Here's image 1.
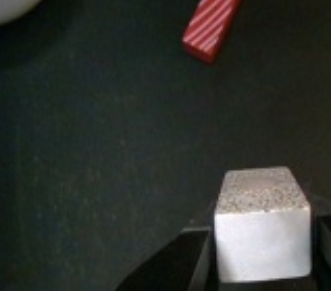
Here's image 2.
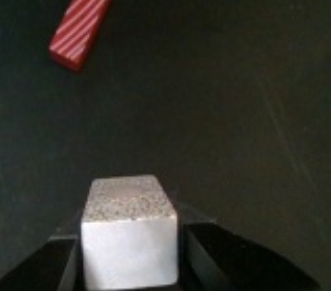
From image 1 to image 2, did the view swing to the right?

Yes.

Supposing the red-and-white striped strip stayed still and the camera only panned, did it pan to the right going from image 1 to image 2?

Yes.

